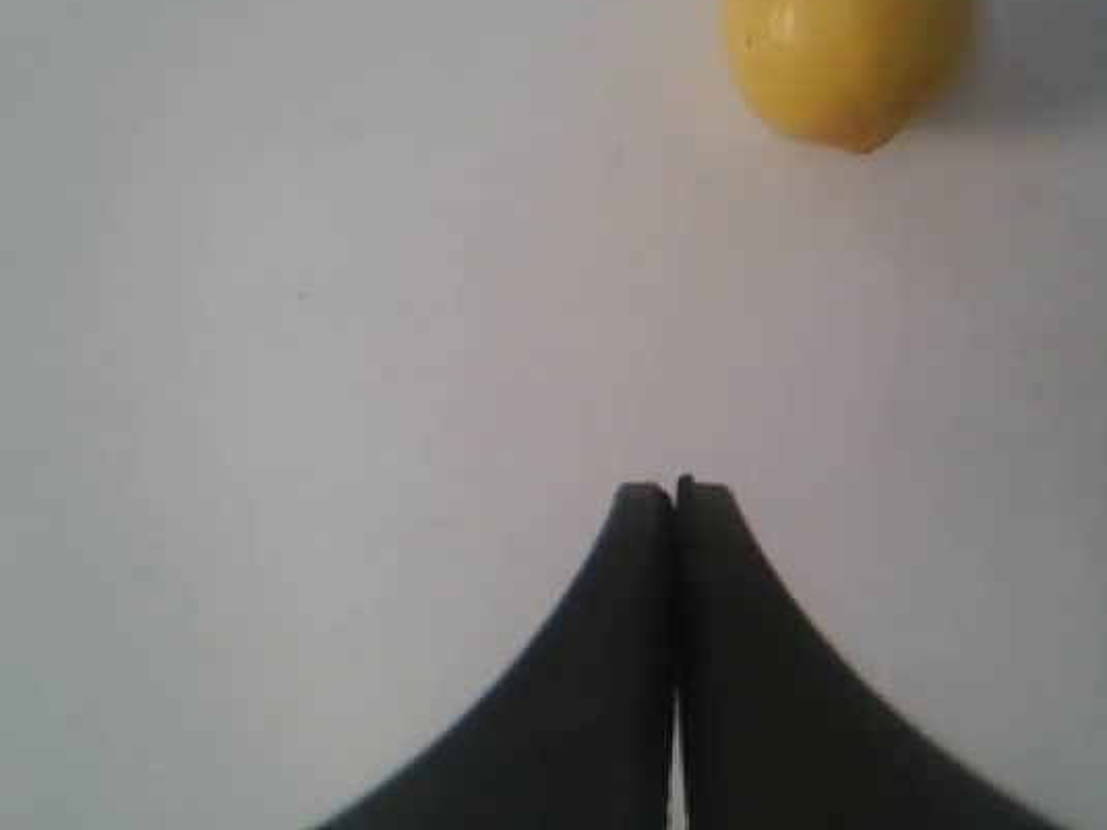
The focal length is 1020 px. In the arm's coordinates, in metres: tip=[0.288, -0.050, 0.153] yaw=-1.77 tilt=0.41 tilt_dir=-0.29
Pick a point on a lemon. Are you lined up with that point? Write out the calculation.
Lemon: at (849, 23)
Where the gripper would land: (643, 436)
Offset right in the picture ≈ 0.043 m
Offset up in the picture ≈ 0.092 m
Picture right, in the arm's axes = (cos(yaw), sin(yaw)) = (cos(-1.77), sin(-1.77)) = (-0.198, -0.980)
Picture up, in the arm's axes = (-sin(yaw), cos(yaw)) = (0.980, -0.198)
Move = offset right * picture right + offset up * picture up = 0.043 * (-0.198, -0.980) + 0.092 * (0.980, -0.198) = (0.082, -0.060) m
Target = tip + move = (0.288, -0.050) + (0.082, -0.060) = (0.370, -0.110) m
Distance to move = sqrt(0.082^2 + (-0.060)^2) = 0.102 m
Lined up (within 0.02 m)? 0.102 >= 0.02, so no
